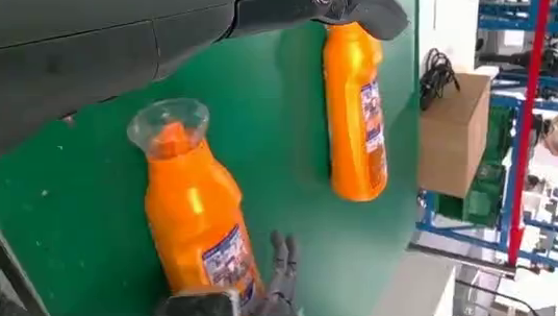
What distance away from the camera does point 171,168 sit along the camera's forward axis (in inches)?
13.76

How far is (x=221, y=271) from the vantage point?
38.5 cm

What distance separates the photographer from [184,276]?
1.247 ft

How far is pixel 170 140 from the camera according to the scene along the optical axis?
1.130ft

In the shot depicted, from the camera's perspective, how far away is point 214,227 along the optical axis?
37.0 cm

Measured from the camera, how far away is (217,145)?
45.8cm

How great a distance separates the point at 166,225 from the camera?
362 mm

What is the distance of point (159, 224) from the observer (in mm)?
365
